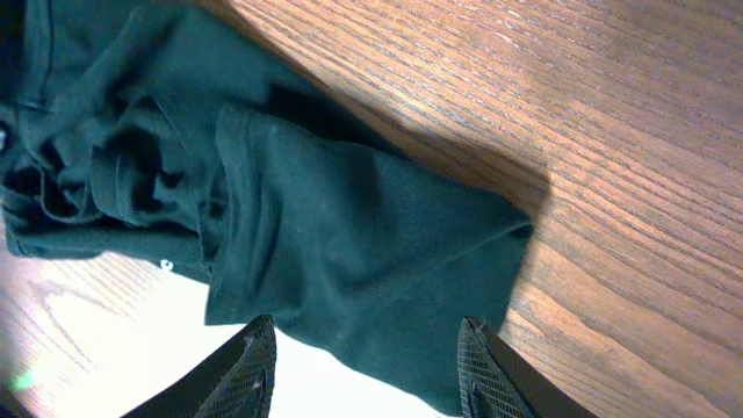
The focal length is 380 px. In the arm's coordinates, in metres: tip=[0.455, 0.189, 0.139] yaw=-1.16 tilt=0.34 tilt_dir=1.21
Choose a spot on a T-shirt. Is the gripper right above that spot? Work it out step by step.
T-shirt: at (184, 158)
Going straight down, the gripper lands at: (423, 227)
Offset right in the picture ≈ -0.164 m
Offset up in the picture ≈ 0.036 m
Picture right, in the arm's axes = (cos(yaw), sin(yaw)) = (cos(-1.16), sin(-1.16)) = (0.399, -0.917)
Picture up, in the arm's axes = (-sin(yaw), cos(yaw)) = (0.917, 0.399)
Move = offset right · picture right + offset up · picture up = -0.164 · (0.399, -0.917) + 0.036 · (0.917, 0.399) = (-0.032, 0.165) m
Goal = tip + move = (0.455, 0.189) + (-0.032, 0.165) = (0.423, 0.354) m
Length of the move = √((-0.032)² + 0.165²) = 0.168 m
Lined up (within 0.02 m)? 0.168 ≥ 0.02, so no
